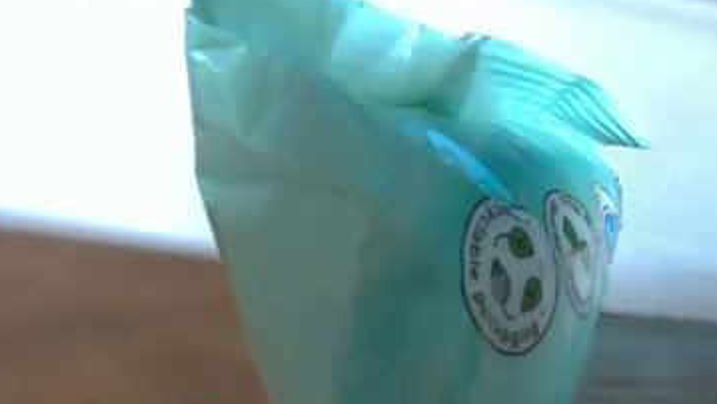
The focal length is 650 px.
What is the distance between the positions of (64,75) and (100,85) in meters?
0.03

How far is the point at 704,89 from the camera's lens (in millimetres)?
491

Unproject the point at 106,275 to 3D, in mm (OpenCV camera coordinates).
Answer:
(-241, 72, 672)

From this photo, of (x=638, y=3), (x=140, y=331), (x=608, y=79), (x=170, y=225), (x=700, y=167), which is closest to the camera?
(x=638, y=3)

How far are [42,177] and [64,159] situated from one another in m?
0.04

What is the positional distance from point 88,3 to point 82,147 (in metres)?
0.15

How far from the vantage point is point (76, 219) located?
0.71 meters

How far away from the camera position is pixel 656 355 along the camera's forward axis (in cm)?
35.4

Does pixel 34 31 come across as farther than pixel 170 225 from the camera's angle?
No

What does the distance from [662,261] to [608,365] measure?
1.068 ft

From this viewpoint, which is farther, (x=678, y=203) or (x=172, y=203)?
(x=172, y=203)

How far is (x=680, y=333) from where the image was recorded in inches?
13.61

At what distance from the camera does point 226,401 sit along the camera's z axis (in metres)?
0.59

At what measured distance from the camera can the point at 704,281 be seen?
0.65m

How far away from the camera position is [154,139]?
2.022ft

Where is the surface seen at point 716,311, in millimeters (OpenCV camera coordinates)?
(408, 124, 683)

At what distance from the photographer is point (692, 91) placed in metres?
0.49
